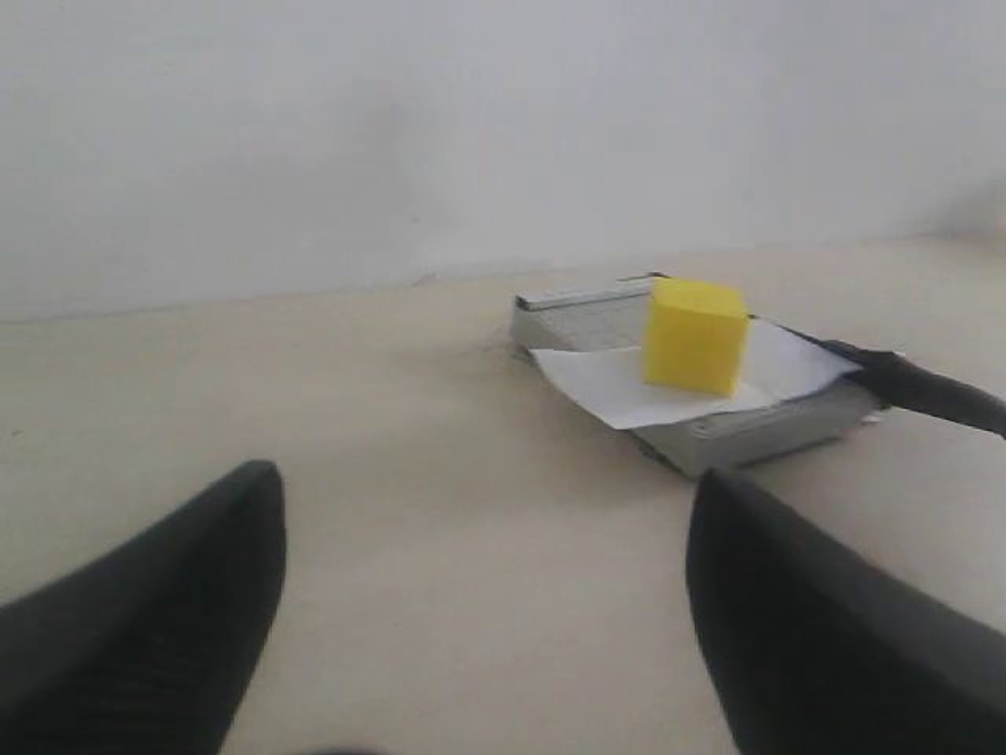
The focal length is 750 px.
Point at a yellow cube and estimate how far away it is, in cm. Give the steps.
Pixel: (697, 329)
Edge pixels: (686, 389), (704, 282)
Span in pixels = √((704 − 686)² + (389 − 282)²) = 109 px
Physical span ≈ 8.2 cm
Distance = focal length × physical span / span in pixels = 750 × 8.2 / 109 = 56.4 cm
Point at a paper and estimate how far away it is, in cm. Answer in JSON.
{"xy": [783, 368], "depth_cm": 59.0}
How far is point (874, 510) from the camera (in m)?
0.500
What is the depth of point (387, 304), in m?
0.710
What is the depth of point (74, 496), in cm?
43.0
